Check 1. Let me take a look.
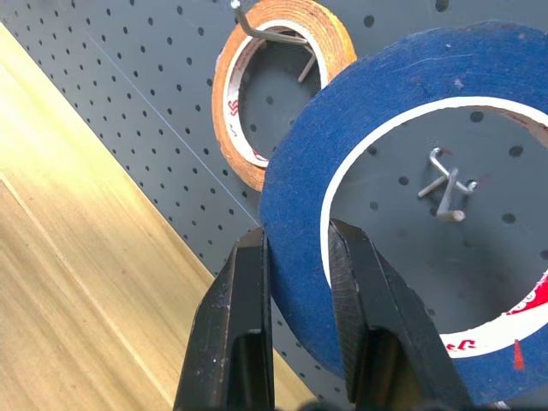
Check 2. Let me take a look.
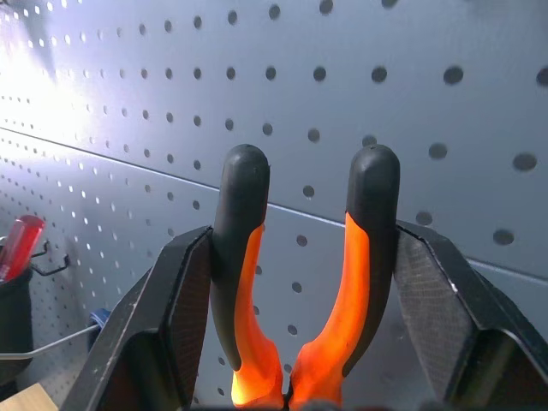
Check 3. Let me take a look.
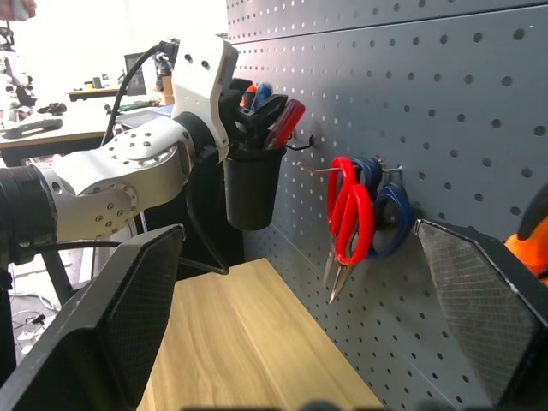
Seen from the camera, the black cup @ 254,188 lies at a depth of 39 cm.
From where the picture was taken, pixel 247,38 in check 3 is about 53 cm away.
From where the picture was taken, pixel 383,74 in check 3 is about 27 cm away.
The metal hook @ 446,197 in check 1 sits 18 cm from the camera.
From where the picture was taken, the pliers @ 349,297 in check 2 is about 9 cm away.
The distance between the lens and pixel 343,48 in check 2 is 13 cm.
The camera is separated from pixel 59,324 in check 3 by 6 cm.
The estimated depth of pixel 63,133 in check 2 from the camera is 30 cm.
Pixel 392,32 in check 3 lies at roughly 25 cm from the camera.
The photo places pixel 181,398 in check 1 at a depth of 6 cm.
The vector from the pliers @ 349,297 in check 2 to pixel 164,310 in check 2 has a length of 5 cm.
